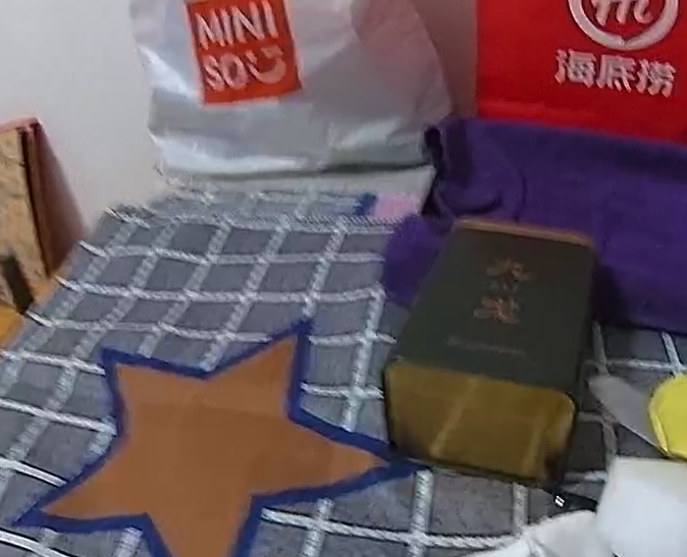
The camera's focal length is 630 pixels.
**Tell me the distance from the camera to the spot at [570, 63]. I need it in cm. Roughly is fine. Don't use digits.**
Forty-seven centimetres.

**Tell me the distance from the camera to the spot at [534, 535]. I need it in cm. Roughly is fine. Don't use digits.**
Nineteen centimetres.

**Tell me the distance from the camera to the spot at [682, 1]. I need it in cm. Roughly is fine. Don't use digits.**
Forty-one centimetres.

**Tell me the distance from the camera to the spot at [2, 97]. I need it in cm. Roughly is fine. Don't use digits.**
Seventy-four centimetres.

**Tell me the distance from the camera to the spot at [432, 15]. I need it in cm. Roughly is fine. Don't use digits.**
Fifty-eight centimetres.

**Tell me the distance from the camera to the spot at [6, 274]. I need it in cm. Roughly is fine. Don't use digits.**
Sixty-six centimetres.

